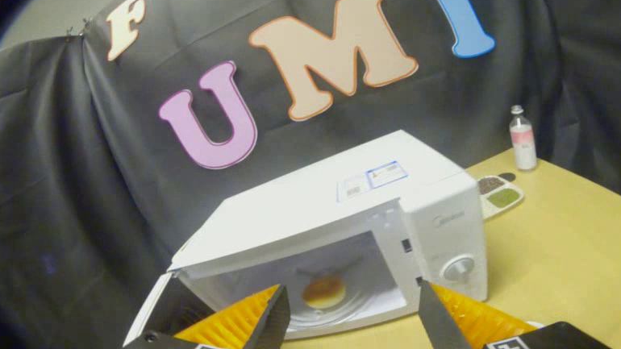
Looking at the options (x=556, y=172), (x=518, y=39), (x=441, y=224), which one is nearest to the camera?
(x=441, y=224)

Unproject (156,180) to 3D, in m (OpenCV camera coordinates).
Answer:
(-0.513, 0.016, 0.741)

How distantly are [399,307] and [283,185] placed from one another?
308 millimetres

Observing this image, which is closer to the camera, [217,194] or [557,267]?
[557,267]

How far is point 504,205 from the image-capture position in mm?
448

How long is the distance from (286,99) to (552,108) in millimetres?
878

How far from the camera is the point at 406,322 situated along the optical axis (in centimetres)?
32.9

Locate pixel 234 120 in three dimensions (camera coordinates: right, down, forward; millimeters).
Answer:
(-213, -167, 678)

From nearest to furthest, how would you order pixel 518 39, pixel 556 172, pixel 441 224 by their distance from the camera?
pixel 441 224 → pixel 556 172 → pixel 518 39

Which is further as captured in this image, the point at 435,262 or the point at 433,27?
the point at 433,27

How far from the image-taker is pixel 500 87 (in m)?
0.57

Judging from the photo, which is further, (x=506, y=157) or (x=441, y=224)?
(x=506, y=157)

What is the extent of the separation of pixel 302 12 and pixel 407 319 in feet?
2.63

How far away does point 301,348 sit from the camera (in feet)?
1.18

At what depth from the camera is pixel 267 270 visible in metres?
0.55

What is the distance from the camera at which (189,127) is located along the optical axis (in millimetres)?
693

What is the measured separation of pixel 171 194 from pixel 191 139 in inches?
8.49

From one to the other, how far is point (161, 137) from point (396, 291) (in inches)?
30.48

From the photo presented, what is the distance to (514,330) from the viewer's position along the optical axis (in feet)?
0.20

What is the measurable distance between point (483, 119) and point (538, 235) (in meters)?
0.43

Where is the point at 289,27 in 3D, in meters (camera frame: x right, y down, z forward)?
(-0.072, -0.432, 0.573)

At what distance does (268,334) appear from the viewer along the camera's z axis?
98mm

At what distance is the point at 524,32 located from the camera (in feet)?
1.55
